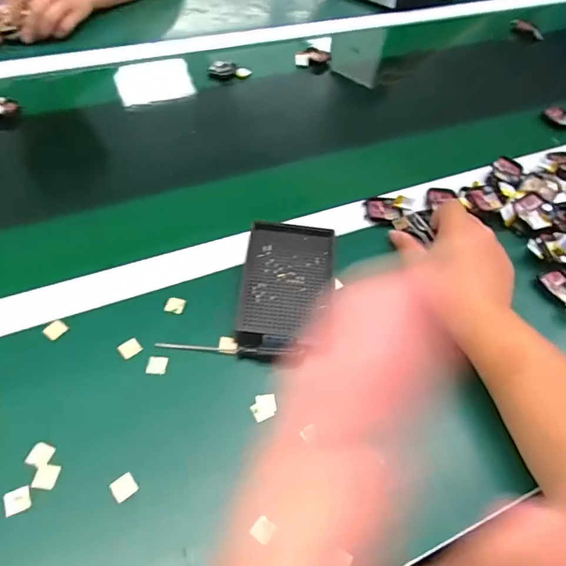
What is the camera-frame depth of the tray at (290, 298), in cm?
45.4
